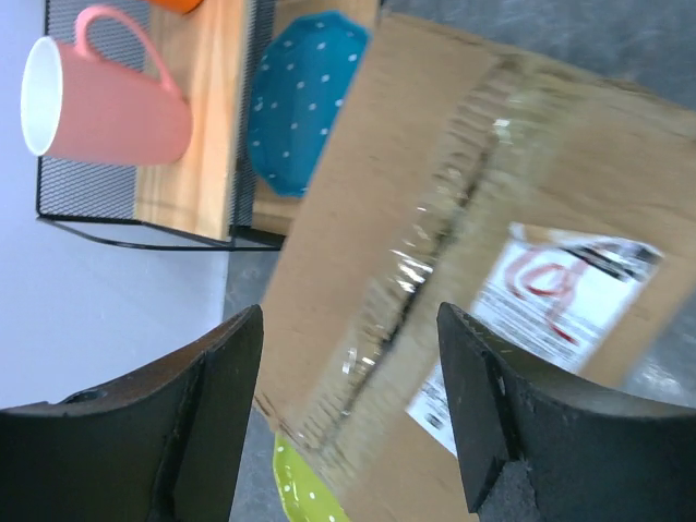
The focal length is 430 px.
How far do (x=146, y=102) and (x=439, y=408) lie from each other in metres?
0.310

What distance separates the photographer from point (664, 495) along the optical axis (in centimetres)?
4.5

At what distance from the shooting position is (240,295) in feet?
1.957

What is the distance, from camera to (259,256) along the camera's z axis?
0.572 metres

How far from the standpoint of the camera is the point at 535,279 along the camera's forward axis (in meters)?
0.182

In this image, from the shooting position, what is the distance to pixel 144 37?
31.9 cm

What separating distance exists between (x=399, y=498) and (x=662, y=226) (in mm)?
180

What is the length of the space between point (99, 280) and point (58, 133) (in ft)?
0.864

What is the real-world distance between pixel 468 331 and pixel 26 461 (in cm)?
9.4

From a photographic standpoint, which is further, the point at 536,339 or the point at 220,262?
the point at 220,262

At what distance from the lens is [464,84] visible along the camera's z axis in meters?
0.200

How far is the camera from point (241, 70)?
0.336m

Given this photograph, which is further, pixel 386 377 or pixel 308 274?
pixel 308 274

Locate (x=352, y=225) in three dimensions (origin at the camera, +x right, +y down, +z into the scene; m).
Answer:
(0.003, -0.020, 0.244)

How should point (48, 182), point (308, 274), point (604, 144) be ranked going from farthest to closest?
point (48, 182), point (308, 274), point (604, 144)

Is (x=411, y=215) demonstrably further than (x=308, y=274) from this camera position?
No

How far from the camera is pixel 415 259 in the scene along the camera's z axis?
21.8 centimetres

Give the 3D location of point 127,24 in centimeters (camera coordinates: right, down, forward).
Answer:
(-15.9, -17.1, 30.7)

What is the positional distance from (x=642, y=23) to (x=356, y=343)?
0.315 meters

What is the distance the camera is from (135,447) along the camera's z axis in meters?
0.065

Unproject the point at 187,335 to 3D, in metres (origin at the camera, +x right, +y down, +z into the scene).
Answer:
(-0.230, 0.106, 0.612)

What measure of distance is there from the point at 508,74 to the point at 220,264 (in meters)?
0.508

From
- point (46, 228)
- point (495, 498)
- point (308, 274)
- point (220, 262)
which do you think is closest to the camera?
point (495, 498)
